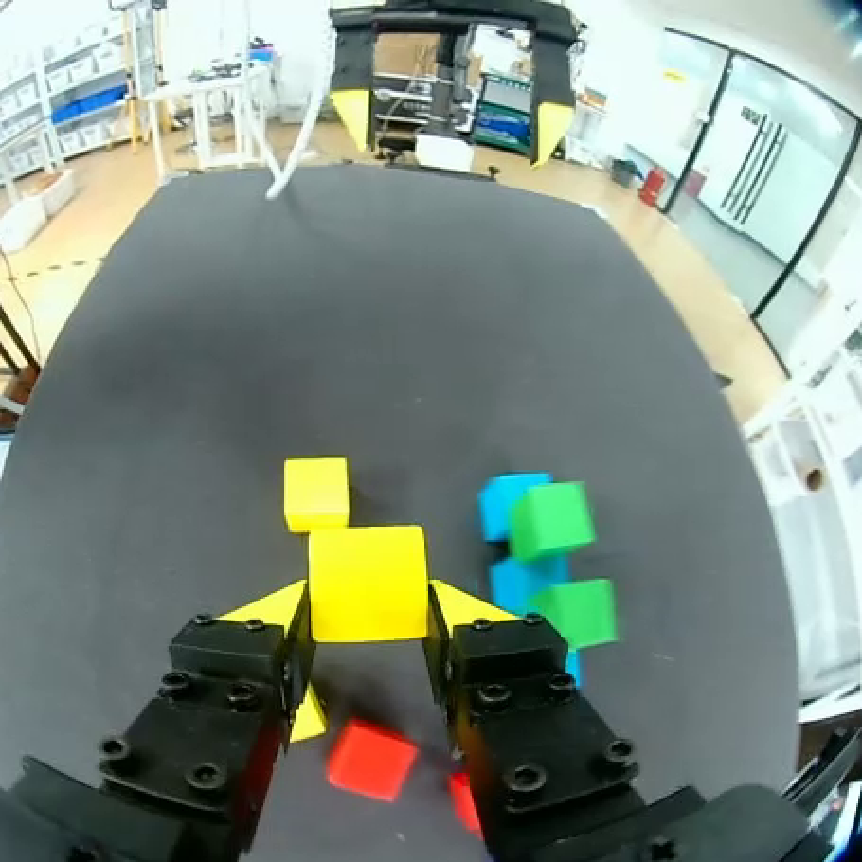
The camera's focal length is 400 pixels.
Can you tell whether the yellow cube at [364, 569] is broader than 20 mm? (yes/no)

Yes.

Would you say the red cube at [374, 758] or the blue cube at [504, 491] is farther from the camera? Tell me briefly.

The blue cube, by depth.

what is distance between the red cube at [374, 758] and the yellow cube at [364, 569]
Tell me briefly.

approx 100 mm

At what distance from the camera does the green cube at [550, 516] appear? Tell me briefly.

About 167 mm from the camera.

